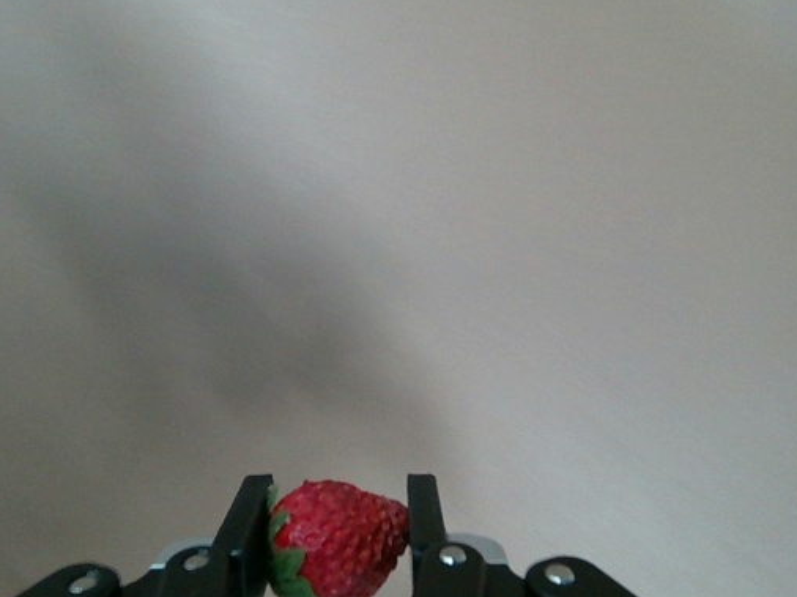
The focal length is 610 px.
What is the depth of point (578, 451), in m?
0.231
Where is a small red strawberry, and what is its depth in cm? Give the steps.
Location: (336, 536)
Edge pixels: (273, 552), (400, 552)
Size in pixels = 400 − 273 = 127 px
Actual size ≈ 2.9 cm
Distance = focal length × actual size ÷ size in pixels = 610 × 2.9 ÷ 127 = 13.9 cm
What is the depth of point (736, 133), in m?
0.242
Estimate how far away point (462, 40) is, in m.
0.255
